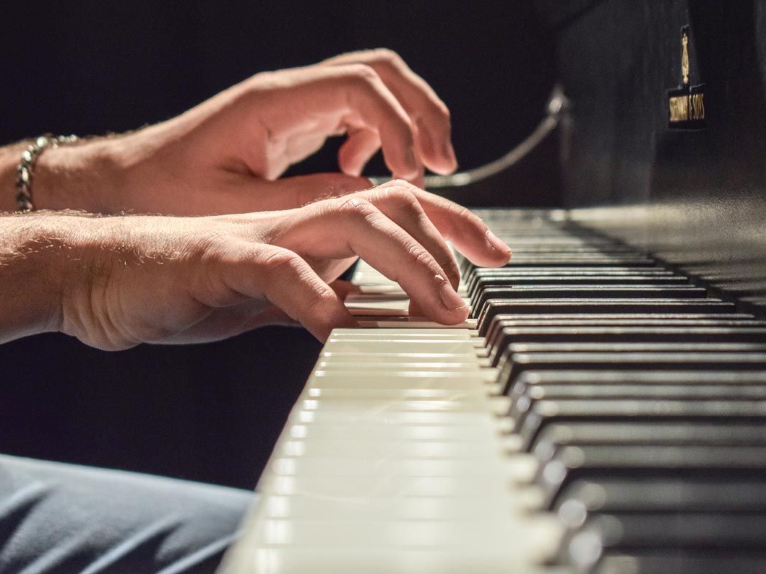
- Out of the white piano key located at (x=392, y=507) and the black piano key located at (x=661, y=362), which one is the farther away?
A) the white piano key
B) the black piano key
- B)
